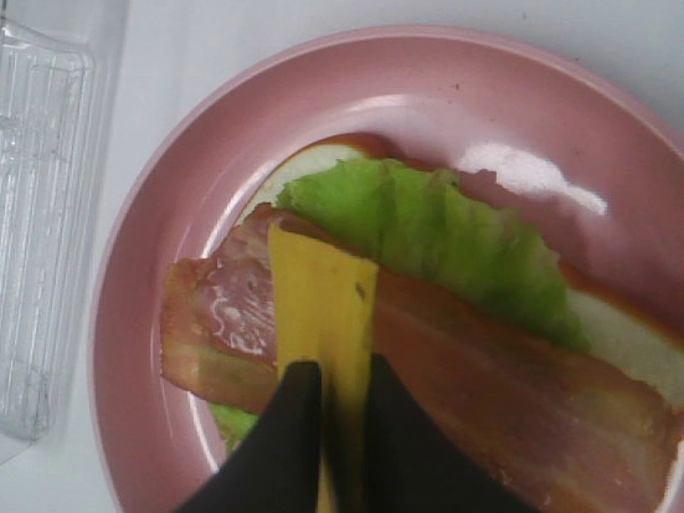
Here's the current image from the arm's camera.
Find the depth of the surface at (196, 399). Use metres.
around 0.226 metres
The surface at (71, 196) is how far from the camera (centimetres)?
around 25.5 centimetres
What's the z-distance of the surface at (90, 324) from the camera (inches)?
around 8.3 inches
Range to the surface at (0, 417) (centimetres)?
around 27.8 centimetres
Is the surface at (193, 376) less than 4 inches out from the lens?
no
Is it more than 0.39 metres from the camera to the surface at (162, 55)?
no
